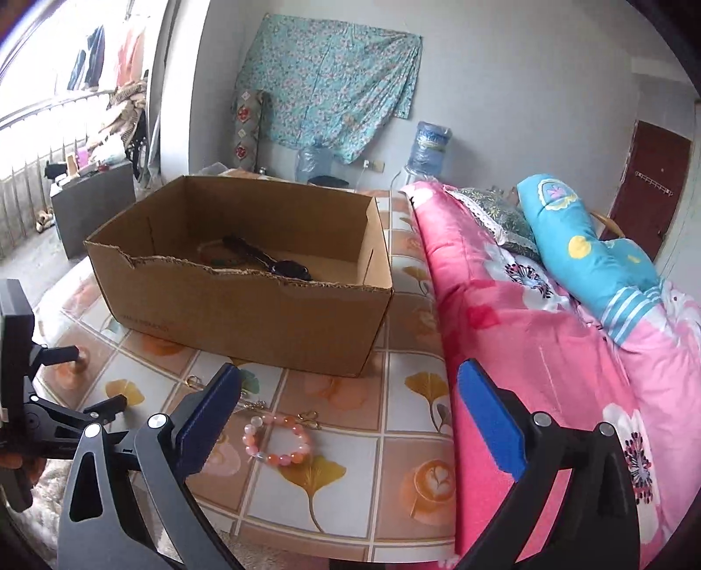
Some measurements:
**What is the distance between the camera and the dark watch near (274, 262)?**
Approx. 37 centimeters

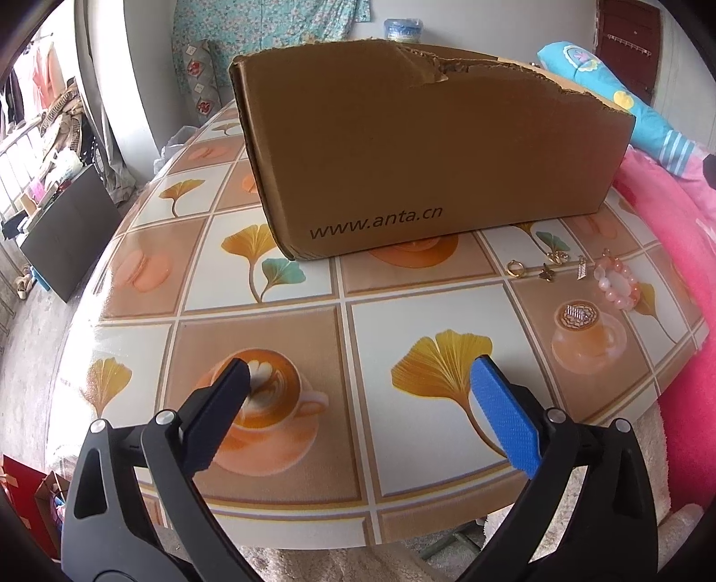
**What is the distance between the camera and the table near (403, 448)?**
Approx. 10 centimeters

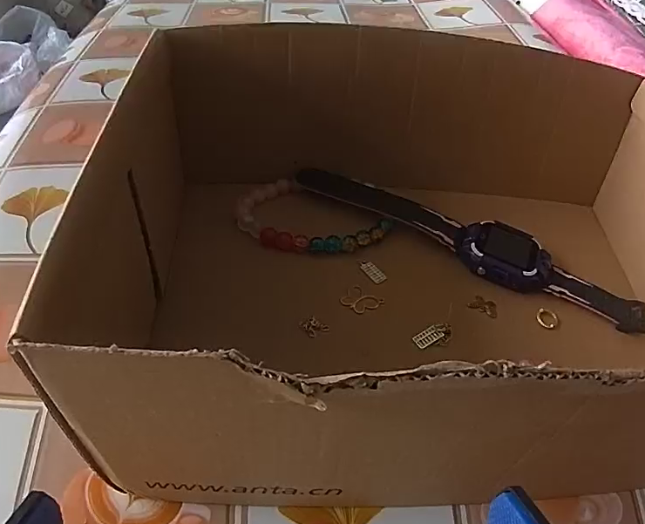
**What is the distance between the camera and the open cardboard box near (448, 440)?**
Approx. 15 centimeters

